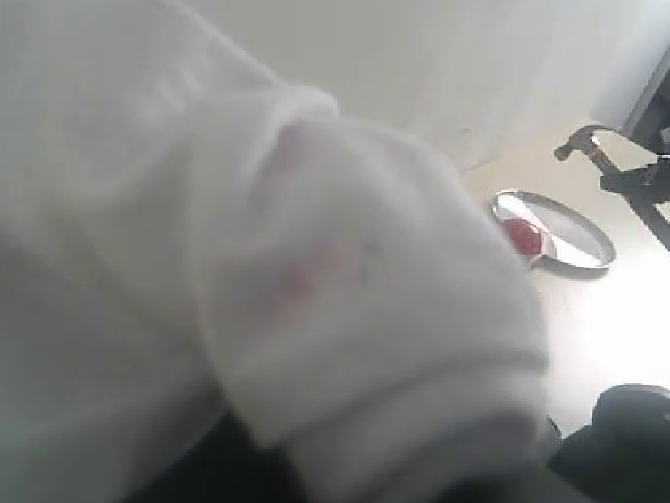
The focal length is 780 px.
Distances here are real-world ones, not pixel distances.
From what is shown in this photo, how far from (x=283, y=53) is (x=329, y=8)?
0.08 meters

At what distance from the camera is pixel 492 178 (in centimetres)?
159.9

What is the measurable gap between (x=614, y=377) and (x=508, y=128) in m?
0.63

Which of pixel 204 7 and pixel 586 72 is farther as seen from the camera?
pixel 586 72

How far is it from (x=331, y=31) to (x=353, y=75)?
108mm

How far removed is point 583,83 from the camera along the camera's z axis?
5.846 ft

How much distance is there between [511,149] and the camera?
1.70 m

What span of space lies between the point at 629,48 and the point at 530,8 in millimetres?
689

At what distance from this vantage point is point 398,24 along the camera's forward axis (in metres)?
1.03

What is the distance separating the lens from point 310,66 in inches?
36.49

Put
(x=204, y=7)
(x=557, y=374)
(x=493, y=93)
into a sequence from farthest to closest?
(x=493, y=93)
(x=557, y=374)
(x=204, y=7)

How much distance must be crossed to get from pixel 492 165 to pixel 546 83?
0.658 ft

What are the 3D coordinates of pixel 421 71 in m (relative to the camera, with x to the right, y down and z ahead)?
(0.130, -0.270, 1.157)

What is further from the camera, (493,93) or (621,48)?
(621,48)

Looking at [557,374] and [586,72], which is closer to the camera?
[557,374]

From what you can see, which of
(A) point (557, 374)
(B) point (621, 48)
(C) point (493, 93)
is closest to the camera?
(A) point (557, 374)

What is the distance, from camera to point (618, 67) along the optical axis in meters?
1.92

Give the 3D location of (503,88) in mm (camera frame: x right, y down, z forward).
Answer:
(315, -304, 1447)

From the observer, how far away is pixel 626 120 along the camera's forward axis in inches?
90.50

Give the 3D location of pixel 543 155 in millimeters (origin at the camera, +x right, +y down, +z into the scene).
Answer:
(476, -219, 1775)

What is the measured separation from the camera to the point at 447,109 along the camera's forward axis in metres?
1.31

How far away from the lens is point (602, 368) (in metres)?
1.17

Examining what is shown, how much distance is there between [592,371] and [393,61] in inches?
21.15
